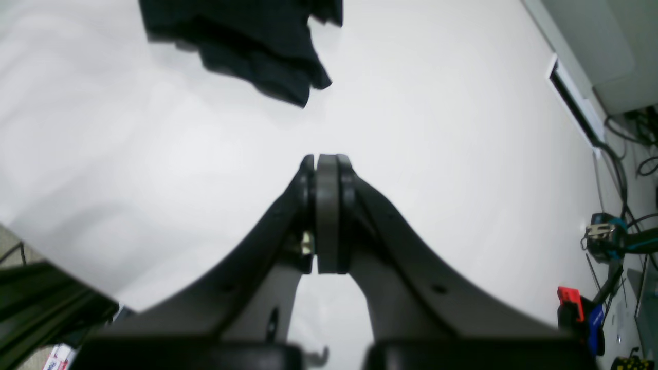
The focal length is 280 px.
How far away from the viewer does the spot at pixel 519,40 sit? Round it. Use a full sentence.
The spot at pixel 519,40 has a depth from the camera of 51 cm.
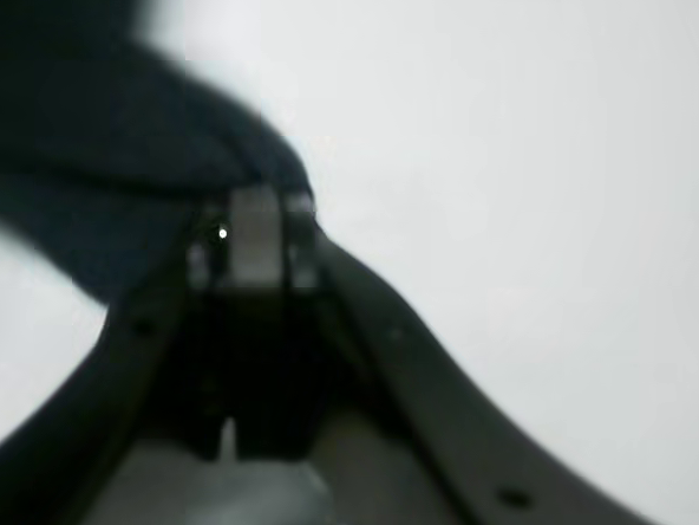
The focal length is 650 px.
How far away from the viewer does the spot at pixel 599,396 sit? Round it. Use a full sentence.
The spot at pixel 599,396 has a depth from the camera of 32 cm.
